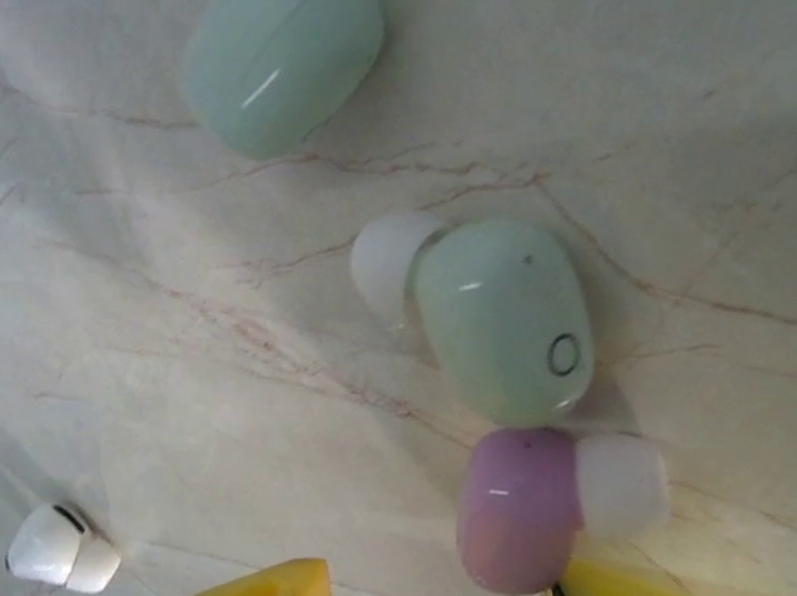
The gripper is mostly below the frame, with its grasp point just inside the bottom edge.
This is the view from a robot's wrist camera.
Distance between end-effector fingertips and the purple earbud near [515, 515]?
=> 3 centimetres.
